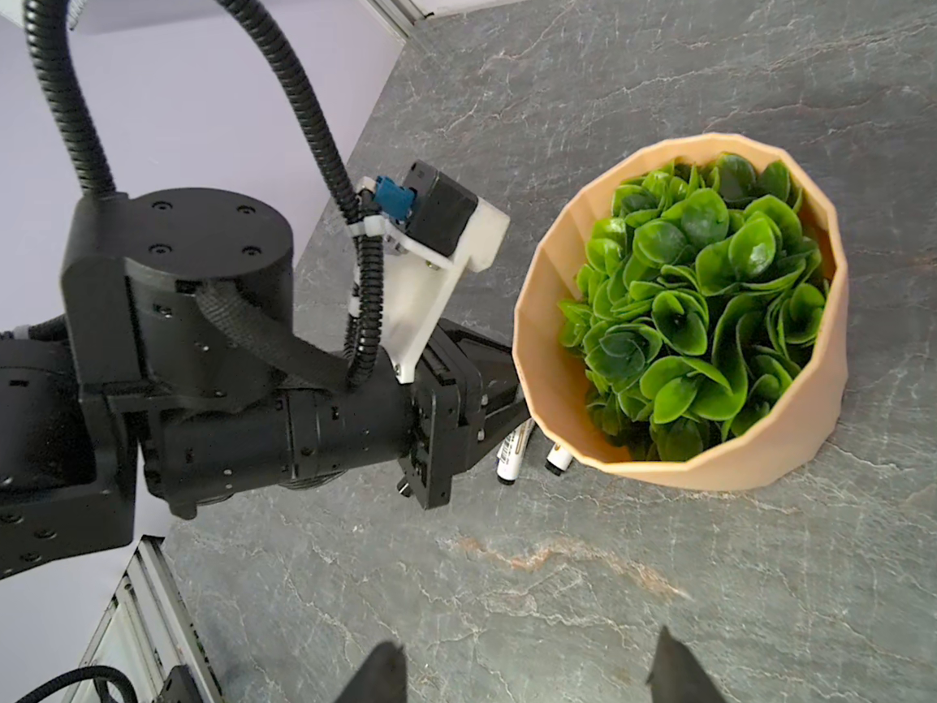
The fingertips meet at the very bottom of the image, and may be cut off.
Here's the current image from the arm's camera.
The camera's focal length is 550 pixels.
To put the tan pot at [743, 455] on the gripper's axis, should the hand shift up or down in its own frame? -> down
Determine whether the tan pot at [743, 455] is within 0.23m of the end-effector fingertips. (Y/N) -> Y
